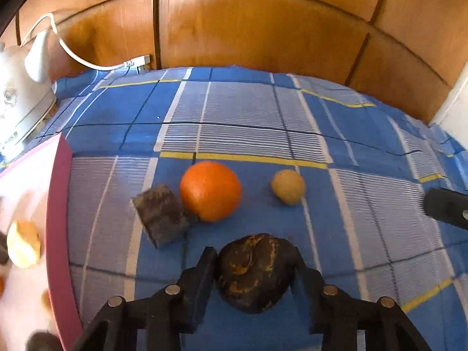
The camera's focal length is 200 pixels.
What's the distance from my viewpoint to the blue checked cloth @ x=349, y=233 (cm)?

15.7

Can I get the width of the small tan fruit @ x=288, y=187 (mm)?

29

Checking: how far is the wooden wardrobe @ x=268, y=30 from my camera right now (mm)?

251

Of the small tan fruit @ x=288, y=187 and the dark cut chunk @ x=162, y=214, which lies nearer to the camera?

dark cut chunk

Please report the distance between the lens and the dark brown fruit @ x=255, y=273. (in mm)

93

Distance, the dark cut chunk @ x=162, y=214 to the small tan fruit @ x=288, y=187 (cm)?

9.3

